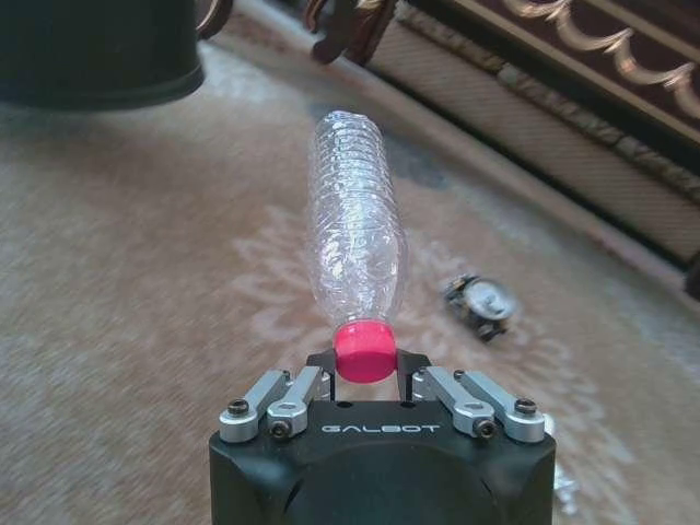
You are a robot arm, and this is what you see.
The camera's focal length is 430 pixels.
Query: Looking at this photo, is the spot at pixel (576, 73) farther from the camera than the carpet located at (131, 286)? (yes/no)
Result: yes
Query: Work out how far the spot at pixel (504, 246) is from the camera's viewpoint.
Result: Around 804 millimetres.
Query: So how far away from us is the spot at pixel (459, 116) in this picture?
Result: The depth is 1904 millimetres.
Query: Can you tell me which is farther away, the spot at pixel (656, 178) or the spot at pixel (195, 283)?
Result: The farther one is the spot at pixel (656, 178).
Query: Judge whether the spot at pixel (173, 319) lies more than 200 millimetres away from the camera. (yes/no)
Result: yes
Query: please estimate depth for the spot at pixel (216, 85)
Result: Close to 742 millimetres.
Query: What's the as-the-crow-flies distance from the spot at pixel (459, 116) to the carpet located at (131, 286)?
Result: That's roughly 1867 millimetres.
